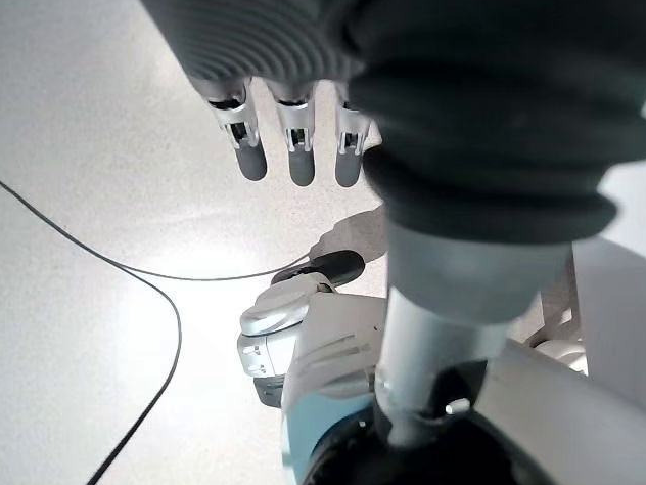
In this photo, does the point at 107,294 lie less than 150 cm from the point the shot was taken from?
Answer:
yes
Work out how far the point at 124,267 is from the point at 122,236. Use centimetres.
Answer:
6.2
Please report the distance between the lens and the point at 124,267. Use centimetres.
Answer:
63.4
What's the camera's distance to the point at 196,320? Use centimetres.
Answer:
64.1
